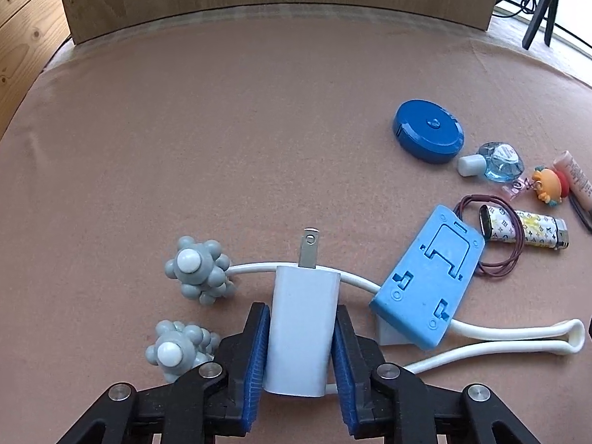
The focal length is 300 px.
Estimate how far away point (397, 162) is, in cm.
17.7
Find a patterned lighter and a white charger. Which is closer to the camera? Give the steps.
Patterned lighter: at (544, 231), depth ≈ 15.2 cm
White charger: at (306, 291), depth ≈ 10.3 cm
Comparison: 10.3 < 15.2
Closer: white charger
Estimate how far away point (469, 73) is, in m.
0.232
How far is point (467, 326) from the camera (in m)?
0.131
